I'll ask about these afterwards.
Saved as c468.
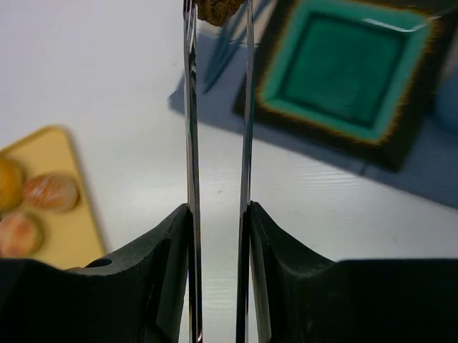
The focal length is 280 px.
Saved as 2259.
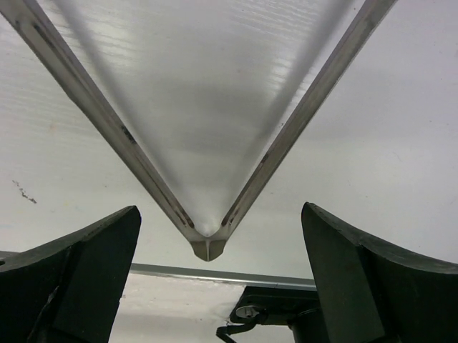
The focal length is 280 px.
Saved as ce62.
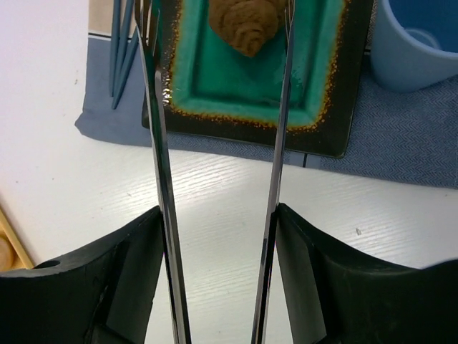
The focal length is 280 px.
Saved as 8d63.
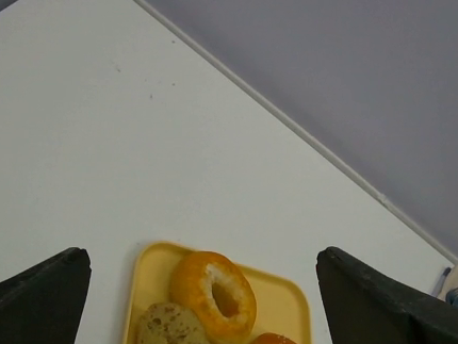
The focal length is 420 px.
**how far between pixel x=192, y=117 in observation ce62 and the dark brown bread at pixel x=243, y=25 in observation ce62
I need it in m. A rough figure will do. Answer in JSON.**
{"result_m": 0.10}

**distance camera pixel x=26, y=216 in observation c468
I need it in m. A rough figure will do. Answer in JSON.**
{"result_m": 0.41}

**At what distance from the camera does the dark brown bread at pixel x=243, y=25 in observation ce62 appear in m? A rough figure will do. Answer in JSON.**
{"result_m": 0.24}

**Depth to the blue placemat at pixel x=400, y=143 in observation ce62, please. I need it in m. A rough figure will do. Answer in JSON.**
{"result_m": 0.26}

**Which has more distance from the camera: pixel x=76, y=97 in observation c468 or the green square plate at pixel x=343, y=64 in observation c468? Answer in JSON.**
{"result": "pixel x=76, y=97 in observation c468"}

